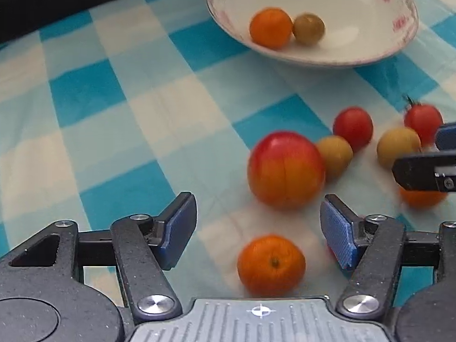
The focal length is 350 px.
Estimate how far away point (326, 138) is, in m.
0.21
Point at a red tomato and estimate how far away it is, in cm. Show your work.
Position in the image: (353, 124)
Opposite edges: (339, 113), (370, 140)
Apparent size = √((370 − 339)² + (140 − 113)²) = 41 px
Real size ≈ 2.7 cm
Distance from the camera = focal length × real size ÷ apparent size = 350 × 2.7 ÷ 41 = 23.0 cm
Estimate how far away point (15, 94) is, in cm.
23.9
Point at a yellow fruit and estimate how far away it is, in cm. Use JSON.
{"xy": [399, 141], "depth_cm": 20.7}
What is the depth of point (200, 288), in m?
0.17
